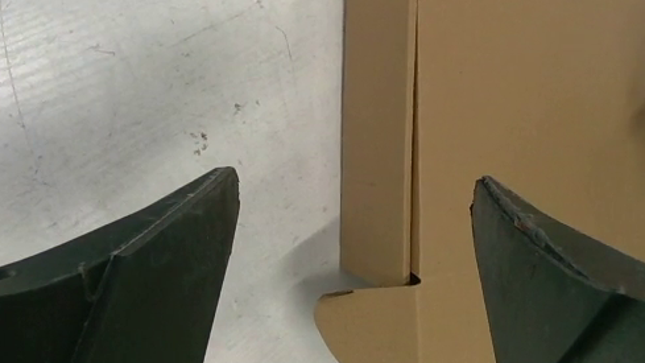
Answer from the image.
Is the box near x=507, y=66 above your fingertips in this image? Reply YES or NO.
YES.
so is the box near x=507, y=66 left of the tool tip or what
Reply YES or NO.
NO.
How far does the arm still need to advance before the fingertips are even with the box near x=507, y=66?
136 mm ahead.
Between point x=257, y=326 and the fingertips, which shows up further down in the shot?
In the shot, point x=257, y=326 appears further down.
